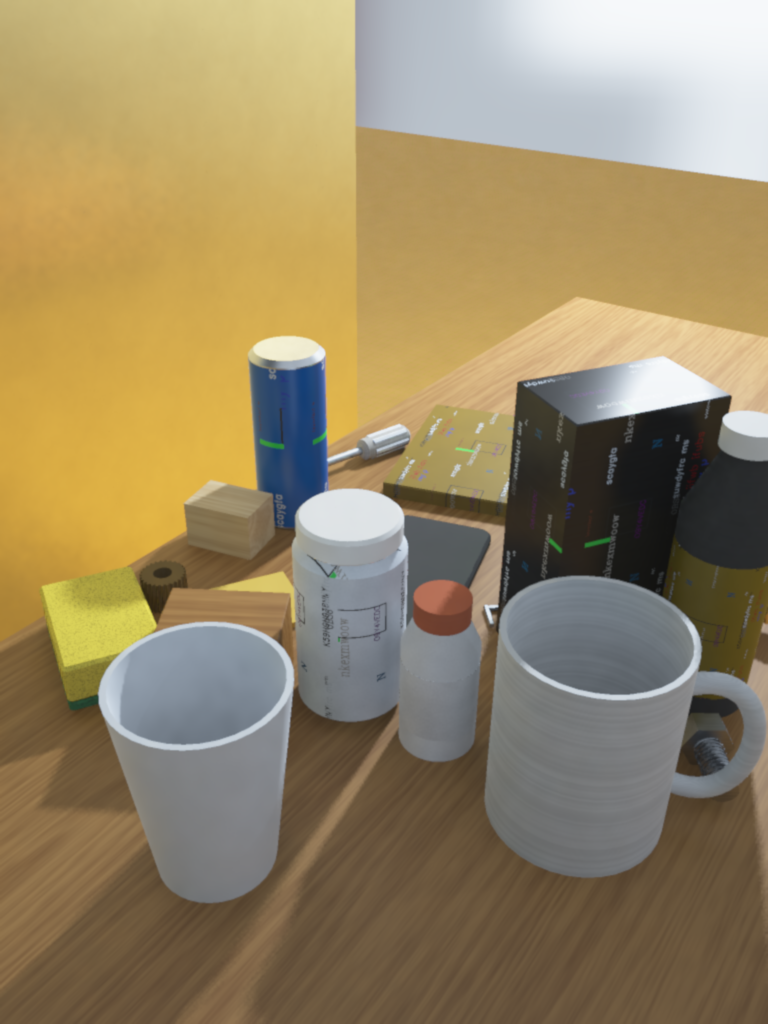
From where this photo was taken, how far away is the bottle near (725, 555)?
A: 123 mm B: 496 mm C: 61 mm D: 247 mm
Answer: B
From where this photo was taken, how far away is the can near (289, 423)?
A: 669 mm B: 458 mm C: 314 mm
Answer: A
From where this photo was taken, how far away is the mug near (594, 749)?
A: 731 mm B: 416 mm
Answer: B
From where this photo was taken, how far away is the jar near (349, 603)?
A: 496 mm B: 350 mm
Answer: A
